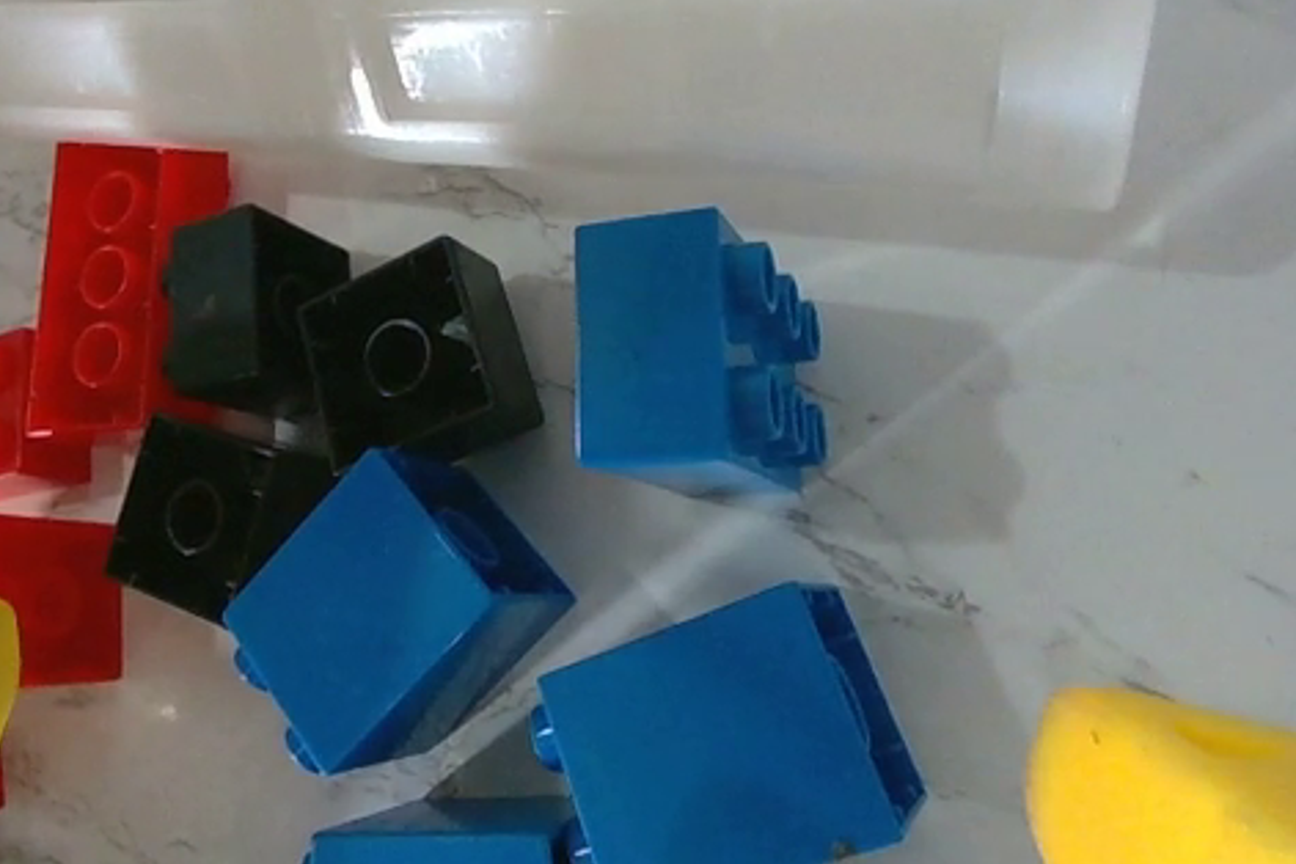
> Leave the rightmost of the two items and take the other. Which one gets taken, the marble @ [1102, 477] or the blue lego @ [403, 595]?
the blue lego
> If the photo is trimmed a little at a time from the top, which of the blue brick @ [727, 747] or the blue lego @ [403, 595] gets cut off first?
the blue lego
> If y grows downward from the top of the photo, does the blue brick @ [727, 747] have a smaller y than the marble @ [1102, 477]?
no
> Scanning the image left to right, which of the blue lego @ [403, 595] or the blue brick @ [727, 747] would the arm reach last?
the blue brick
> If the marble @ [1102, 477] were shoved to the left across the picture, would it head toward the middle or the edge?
the middle
